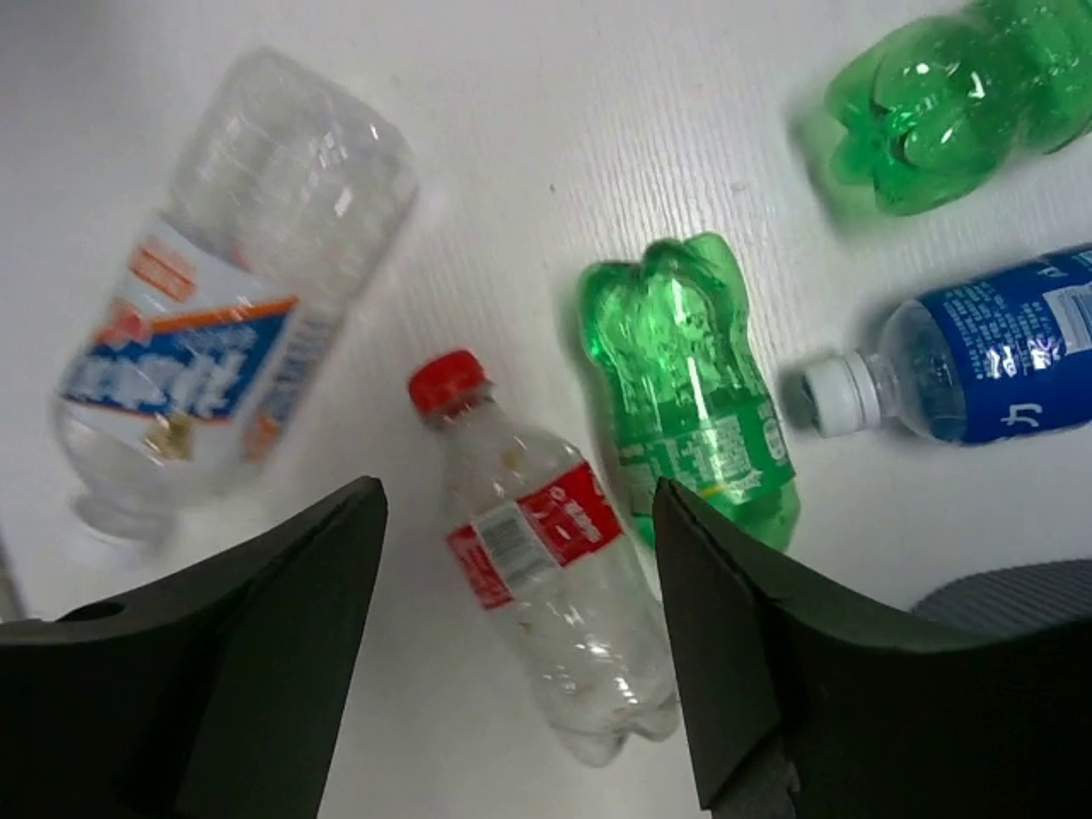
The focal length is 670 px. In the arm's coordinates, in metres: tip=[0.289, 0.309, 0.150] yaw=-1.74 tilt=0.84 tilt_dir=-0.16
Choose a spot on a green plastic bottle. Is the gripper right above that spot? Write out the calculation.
Green plastic bottle: pixel (961, 92)
Going straight down, the gripper lands at: (530, 450)
Offset right in the picture ≈ 0.141 m
Offset up in the picture ≈ 0.124 m
Picture right, in the arm's axes = (cos(yaw), sin(yaw)) = (cos(-1.74), sin(-1.74)) = (-0.168, -0.986)
Picture up, in the arm's axes = (-sin(yaw), cos(yaw)) = (0.986, -0.168)
Move = offset right * picture right + offset up * picture up = 0.141 * (-0.168, -0.986) + 0.124 * (0.986, -0.168) = (0.099, -0.160) m
New position = tip + move = (0.289, 0.309) + (0.099, -0.160) = (0.388, 0.149) m
Distance to move = sqrt(0.099^2 + (-0.160)^2) = 0.188 m
Lined up (within 0.02 m)? 0.188 >= 0.02, so no
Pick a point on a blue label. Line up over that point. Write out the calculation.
Blue label: pixel (1014, 325)
Going straight down, the gripper lands at: (530, 450)
Offset right in the picture ≈ 0.162 m
Offset up in the picture ≈ 0.047 m
Picture right, in the arm's axes = (cos(yaw), sin(yaw)) = (cos(-1.74), sin(-1.74)) = (-0.168, -0.986)
Picture up, in the arm's axes = (-sin(yaw), cos(yaw)) = (0.986, -0.168)
Move = offset right * picture right + offset up * picture up = 0.162 * (-0.168, -0.986) + 0.047 * (0.986, -0.168) = (0.019, -0.168) m
New position = tip + move = (0.289, 0.309) + (0.019, -0.168) = (0.308, 0.141) m
Distance to move = sqrt(0.019^2 + (-0.168)^2) = 0.169 m
Lined up to begin with (within 0.02 m)? 0.169 >= 0.02, so no
